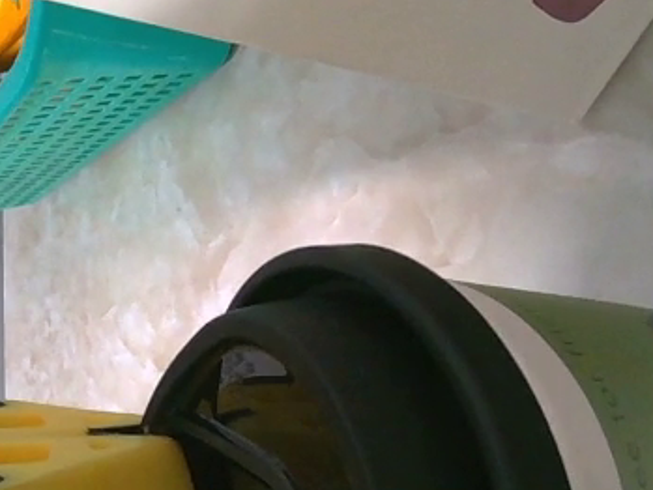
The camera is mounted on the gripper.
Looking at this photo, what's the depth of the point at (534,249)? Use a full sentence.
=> Looking through the camera, the point at (534,249) is about 22.0 cm away.
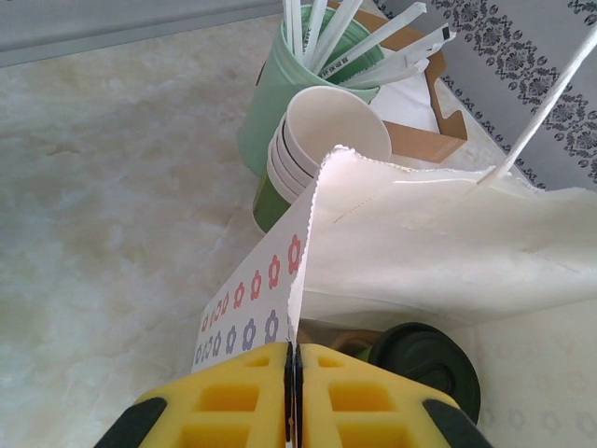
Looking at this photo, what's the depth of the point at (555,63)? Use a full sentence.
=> Looking through the camera, the point at (555,63) is about 58.6 cm away.
